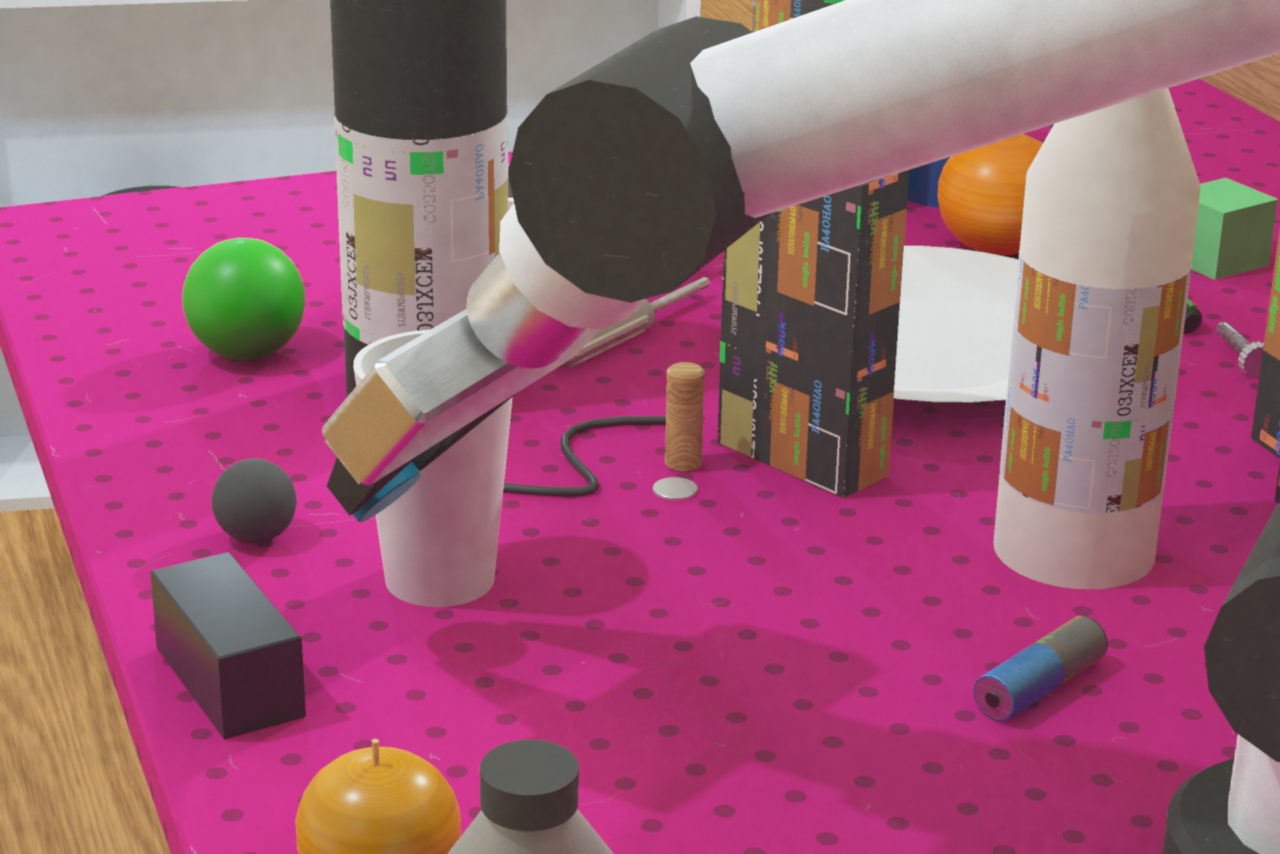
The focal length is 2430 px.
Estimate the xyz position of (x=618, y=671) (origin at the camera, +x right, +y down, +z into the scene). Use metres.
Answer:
(-0.009, 0.106, 1.052)

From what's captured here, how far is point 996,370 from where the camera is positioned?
133.1cm

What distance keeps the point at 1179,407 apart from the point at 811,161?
0.556m

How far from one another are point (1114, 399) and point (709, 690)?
8.81 inches

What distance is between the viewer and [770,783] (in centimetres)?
97.7

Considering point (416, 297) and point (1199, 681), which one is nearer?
point (1199, 681)

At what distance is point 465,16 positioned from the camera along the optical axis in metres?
1.185

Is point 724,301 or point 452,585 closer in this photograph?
point 452,585

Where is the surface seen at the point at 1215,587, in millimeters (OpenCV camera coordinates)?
(267, 74, 1126)

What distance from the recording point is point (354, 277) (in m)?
1.252

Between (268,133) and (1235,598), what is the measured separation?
2.322 meters

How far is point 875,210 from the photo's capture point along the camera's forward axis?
1.142 metres

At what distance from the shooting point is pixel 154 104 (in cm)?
297.2

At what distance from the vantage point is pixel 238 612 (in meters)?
1.014

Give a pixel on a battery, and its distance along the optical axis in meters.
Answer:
[1040, 668], 1.024 meters

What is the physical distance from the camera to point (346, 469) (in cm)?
98.3

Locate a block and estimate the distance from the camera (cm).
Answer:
(1232, 229), 145.6 cm

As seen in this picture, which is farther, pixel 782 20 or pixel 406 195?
pixel 782 20

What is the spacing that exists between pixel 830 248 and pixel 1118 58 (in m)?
0.401
